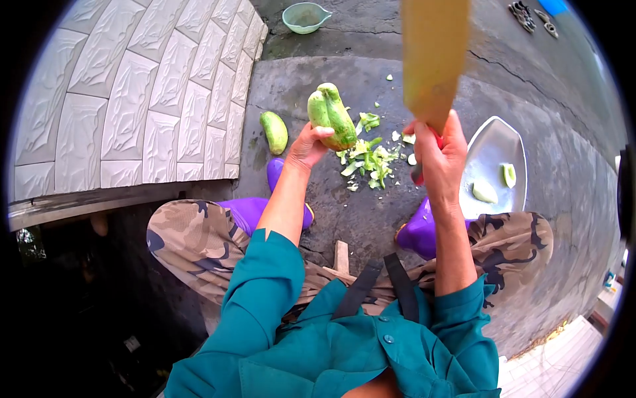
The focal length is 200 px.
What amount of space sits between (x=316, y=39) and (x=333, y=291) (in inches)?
33.13

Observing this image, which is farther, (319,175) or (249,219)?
(319,175)

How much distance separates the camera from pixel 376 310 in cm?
27.3

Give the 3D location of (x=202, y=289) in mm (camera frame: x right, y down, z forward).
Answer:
(-199, 152, 267)

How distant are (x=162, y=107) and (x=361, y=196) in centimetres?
56.8

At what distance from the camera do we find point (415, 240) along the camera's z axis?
0.490m

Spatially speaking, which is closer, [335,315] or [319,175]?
[335,315]

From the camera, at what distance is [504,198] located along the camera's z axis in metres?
0.505

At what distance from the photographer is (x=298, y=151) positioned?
0.379m

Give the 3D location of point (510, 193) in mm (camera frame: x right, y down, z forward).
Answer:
(661, -13, 489)

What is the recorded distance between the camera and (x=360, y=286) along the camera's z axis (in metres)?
0.303

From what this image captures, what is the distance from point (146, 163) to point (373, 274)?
472 mm

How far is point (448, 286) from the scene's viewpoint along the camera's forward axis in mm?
223

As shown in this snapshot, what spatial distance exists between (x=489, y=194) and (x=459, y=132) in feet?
1.681

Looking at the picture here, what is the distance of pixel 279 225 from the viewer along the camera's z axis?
32.6 cm

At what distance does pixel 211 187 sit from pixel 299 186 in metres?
0.458

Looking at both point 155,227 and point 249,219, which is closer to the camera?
point 155,227

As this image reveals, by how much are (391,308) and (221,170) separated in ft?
1.784

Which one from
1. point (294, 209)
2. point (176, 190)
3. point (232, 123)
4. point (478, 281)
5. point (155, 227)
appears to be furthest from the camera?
point (176, 190)

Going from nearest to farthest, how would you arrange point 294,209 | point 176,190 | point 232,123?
1. point 294,209
2. point 232,123
3. point 176,190

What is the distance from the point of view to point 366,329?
18.8cm

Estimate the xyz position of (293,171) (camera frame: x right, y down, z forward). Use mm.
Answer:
(-54, -48, 377)

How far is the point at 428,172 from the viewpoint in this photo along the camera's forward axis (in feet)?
0.670
